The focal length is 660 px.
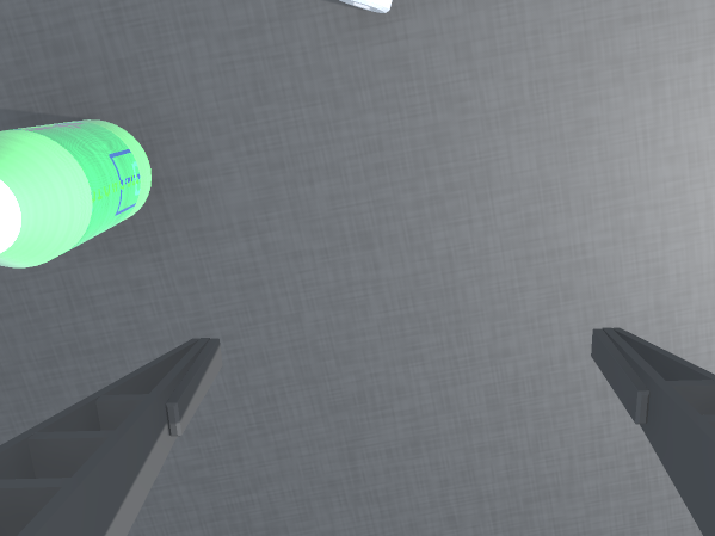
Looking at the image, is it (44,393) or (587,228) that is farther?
(44,393)

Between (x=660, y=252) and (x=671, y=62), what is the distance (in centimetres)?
9.1

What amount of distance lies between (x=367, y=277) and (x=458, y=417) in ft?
0.30

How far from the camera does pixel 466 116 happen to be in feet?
1.00

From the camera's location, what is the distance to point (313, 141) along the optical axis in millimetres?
311

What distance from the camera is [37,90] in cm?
31.0

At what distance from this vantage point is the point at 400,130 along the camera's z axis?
1.011 ft

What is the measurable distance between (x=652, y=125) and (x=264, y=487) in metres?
0.27

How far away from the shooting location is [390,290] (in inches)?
13.00

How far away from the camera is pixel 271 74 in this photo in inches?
11.95

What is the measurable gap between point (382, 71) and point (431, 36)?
0.089ft

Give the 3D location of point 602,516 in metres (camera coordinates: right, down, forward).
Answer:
(0.138, 0.140, 0.362)

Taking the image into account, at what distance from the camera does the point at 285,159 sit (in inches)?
12.36

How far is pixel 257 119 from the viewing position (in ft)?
1.01

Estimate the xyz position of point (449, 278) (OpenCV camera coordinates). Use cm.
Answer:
(4.6, 0.5, 32.7)
